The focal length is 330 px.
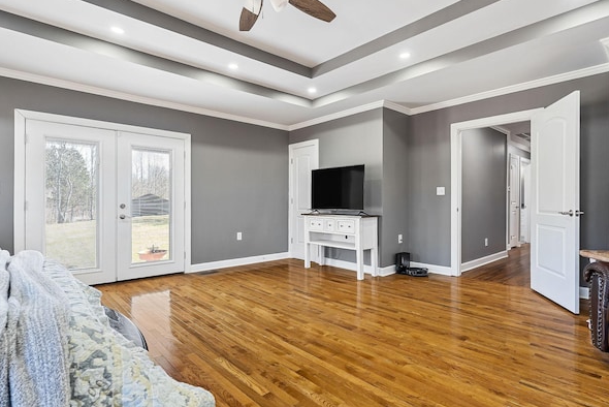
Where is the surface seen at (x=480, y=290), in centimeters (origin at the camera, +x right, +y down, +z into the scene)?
(203, 100, 377)

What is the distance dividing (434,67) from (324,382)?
316 centimetres

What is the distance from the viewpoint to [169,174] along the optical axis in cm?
471

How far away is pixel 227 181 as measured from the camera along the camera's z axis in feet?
17.2

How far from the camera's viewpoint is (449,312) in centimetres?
305

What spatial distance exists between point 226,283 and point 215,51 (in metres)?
2.69

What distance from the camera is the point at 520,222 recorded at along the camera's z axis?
7981 millimetres

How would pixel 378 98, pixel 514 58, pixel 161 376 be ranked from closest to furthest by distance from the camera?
pixel 161 376 < pixel 514 58 < pixel 378 98

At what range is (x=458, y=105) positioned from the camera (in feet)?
14.5

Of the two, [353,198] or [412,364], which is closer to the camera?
[412,364]

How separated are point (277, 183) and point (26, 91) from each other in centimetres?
348

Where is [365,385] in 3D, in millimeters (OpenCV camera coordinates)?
(348, 1027, 1874)

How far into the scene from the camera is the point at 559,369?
2003 mm

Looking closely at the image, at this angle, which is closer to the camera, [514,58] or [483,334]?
[483,334]

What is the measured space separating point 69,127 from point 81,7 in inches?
70.2

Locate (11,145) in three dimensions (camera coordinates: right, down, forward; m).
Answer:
(-3.10, -0.62, 3.59)

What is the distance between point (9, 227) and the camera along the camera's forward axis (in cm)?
358

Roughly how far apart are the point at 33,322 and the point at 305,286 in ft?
11.1

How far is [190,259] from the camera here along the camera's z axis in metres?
4.86

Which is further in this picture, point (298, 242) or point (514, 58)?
point (298, 242)

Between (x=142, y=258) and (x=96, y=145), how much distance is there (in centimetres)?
156

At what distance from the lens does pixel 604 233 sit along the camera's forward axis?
3.26 metres

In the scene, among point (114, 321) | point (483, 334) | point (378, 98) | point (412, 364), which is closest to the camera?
point (114, 321)
